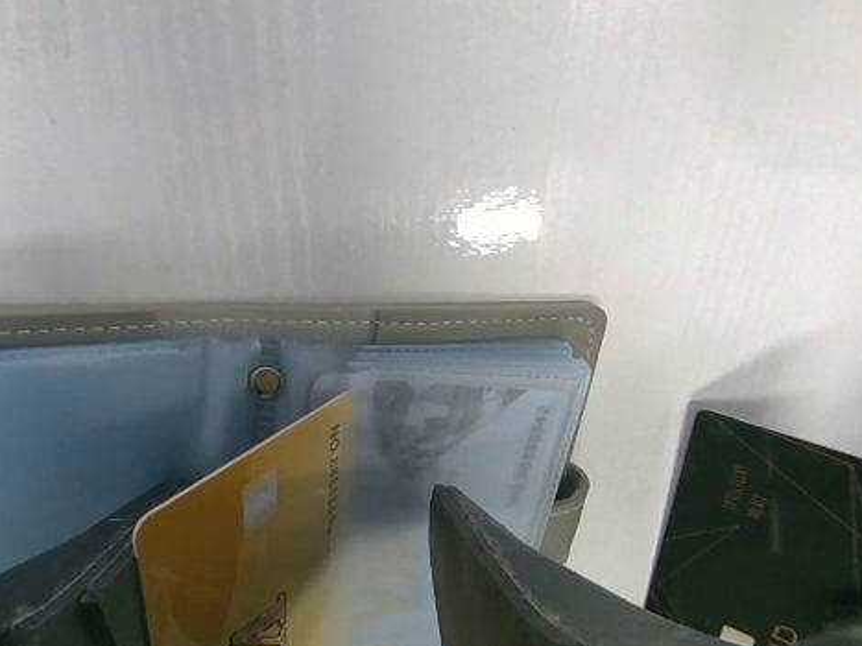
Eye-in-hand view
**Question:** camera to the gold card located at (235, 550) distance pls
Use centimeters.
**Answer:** From where the picture was taken, the gold card located at (235, 550) is about 13.1 cm away.

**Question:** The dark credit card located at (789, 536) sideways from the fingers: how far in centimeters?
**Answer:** In the left-right direction, the dark credit card located at (789, 536) is displaced from the claw by 12.3 cm to the right.

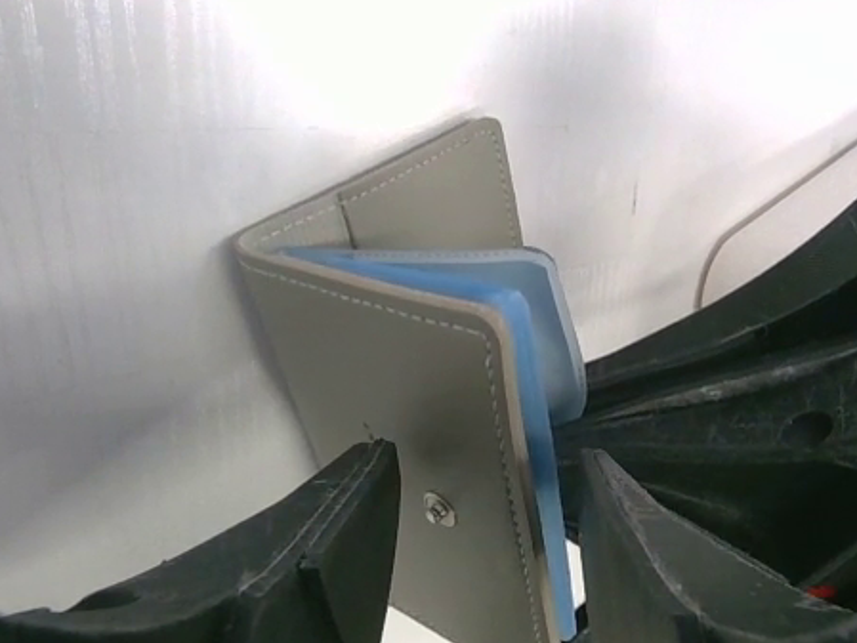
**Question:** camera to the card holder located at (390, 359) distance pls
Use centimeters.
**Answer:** From where the picture was taken, the card holder located at (390, 359) is about 14.3 cm away.

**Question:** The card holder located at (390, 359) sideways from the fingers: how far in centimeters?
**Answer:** In the left-right direction, the card holder located at (390, 359) is displaced from the claw by 1.8 cm to the left.

